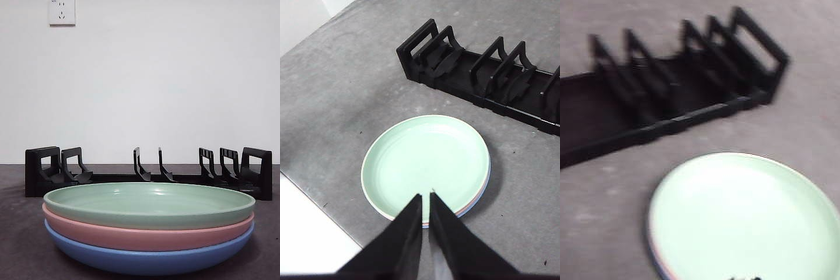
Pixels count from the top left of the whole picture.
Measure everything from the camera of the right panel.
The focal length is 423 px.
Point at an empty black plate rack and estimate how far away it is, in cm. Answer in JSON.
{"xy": [608, 106], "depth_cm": 52.0}
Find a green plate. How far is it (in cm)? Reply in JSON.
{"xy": [748, 235], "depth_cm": 46.6}
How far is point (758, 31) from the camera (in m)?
0.595
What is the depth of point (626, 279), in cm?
40.2
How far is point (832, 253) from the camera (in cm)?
46.9
